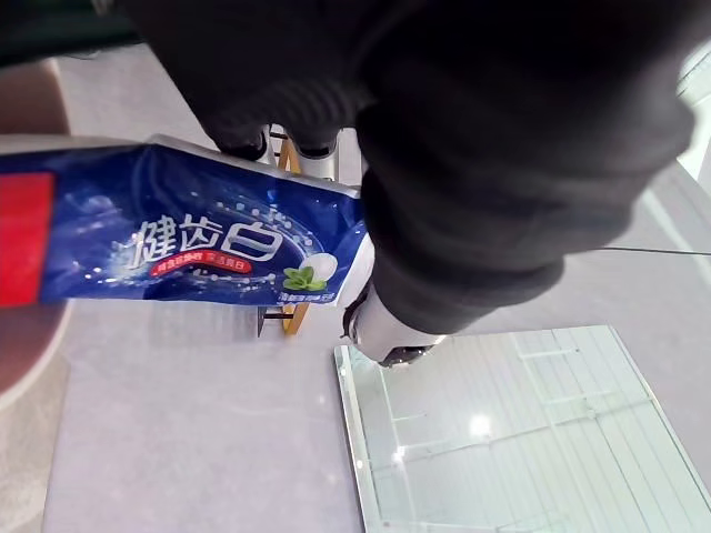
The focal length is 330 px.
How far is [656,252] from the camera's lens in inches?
34.34

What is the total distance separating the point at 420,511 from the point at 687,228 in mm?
1128

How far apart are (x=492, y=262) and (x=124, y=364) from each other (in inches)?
15.77

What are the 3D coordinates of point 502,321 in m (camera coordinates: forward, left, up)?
(0.578, -0.236, -0.075)

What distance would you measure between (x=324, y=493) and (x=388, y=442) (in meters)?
0.091

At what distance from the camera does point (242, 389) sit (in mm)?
385

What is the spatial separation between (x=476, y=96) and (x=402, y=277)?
0.058 m

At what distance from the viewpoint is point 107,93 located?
1.770 ft

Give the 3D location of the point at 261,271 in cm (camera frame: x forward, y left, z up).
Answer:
(13.2, 4.1, 0.2)

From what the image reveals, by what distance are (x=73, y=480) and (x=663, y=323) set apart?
3.251 ft

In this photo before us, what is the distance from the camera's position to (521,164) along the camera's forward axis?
0.068m

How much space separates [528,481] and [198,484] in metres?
0.400

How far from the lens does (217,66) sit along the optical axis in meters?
0.068

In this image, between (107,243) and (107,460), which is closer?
(107,243)

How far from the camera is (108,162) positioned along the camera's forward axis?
0.085 metres

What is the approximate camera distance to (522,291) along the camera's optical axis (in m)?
0.113

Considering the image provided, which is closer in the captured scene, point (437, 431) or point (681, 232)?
point (437, 431)

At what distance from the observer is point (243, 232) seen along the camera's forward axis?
11.4cm

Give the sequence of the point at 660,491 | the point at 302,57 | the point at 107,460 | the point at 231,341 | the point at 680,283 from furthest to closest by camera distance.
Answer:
1. the point at 680,283
2. the point at 660,491
3. the point at 231,341
4. the point at 107,460
5. the point at 302,57

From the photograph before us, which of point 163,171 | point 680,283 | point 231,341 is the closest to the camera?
point 163,171

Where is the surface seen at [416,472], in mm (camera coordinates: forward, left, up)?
(404, -61, -233)

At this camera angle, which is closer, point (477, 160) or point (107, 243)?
point (477, 160)

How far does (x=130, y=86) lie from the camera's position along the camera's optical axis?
0.567m
